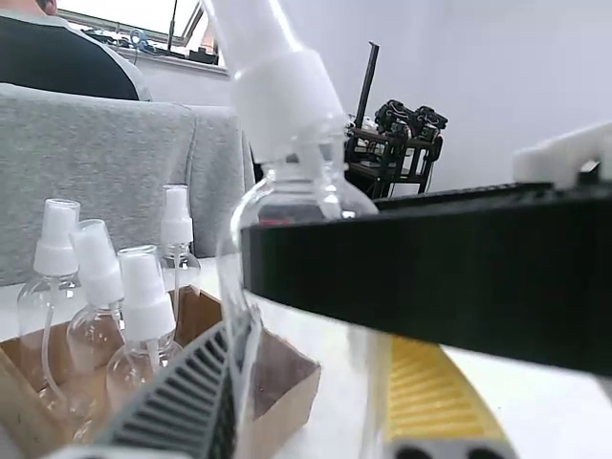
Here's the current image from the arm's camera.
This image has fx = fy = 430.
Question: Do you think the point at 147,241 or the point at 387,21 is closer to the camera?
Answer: Pretty sure it's the point at 147,241.

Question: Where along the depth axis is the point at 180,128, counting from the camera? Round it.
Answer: The point at 180,128 sits about 48 centimetres away.

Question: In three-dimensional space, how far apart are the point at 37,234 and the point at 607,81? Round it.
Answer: That's roughly 201 centimetres.

